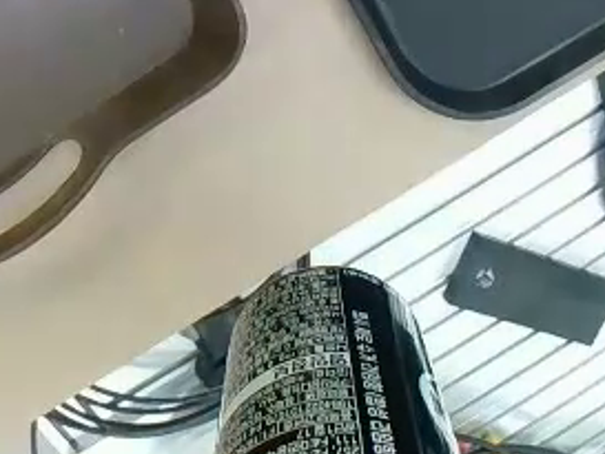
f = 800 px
The camera sees the spot at pixel (x=360, y=171) at a depth of 42.0 cm.
Measured from the camera, the closer of the can at pixel (x=322, y=448) and the spot at pixel (x=351, y=107) is the can at pixel (x=322, y=448).
The camera's distance to the spot at pixel (x=284, y=348) comes out to 16.0 cm.
Relative to the camera, the spot at pixel (x=435, y=452) sits at a depth of 12.8 cm.
The distance between the lens and the spot at pixel (x=375, y=415) is 13.4 cm.
In this image, the depth of the spot at pixel (x=577, y=16) is roughly 41.1 cm.
Seen from the camera, the spot at pixel (x=306, y=74) lies at a depth of 39.7 cm.
